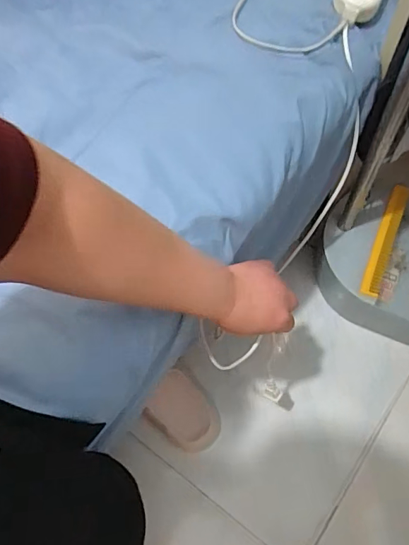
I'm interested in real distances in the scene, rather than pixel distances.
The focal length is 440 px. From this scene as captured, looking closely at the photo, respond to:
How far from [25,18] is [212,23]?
25.6cm

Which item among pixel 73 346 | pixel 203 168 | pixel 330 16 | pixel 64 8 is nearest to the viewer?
pixel 73 346

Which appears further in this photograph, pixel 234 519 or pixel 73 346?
pixel 234 519

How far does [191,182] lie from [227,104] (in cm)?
12.2

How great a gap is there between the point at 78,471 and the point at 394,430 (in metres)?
0.565

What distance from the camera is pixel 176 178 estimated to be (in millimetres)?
467

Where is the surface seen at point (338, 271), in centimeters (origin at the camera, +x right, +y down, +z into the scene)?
(23.6, -0.3, 75.7)

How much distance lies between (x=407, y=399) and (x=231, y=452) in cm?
33.7

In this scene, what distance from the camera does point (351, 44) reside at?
53.5 cm

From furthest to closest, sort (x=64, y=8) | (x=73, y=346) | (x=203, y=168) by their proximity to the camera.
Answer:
(x=64, y=8) → (x=203, y=168) → (x=73, y=346)

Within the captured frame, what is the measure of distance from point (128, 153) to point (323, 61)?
0.257 meters

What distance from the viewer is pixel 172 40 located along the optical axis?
1.810 ft

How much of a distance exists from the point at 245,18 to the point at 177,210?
0.957 ft

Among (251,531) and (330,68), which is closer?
(330,68)

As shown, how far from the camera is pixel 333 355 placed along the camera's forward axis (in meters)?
0.823

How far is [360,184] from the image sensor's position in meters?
0.674

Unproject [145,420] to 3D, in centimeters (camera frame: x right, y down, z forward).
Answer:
(-10.1, 25.3, 74.4)

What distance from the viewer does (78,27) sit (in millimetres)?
587

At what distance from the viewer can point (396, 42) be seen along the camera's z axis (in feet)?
1.699

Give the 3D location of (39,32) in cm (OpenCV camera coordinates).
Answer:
(-21.6, -31.6, 58.8)

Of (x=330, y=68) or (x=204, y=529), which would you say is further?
(x=204, y=529)

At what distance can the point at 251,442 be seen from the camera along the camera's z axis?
760 millimetres

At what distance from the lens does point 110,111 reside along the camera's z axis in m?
0.527
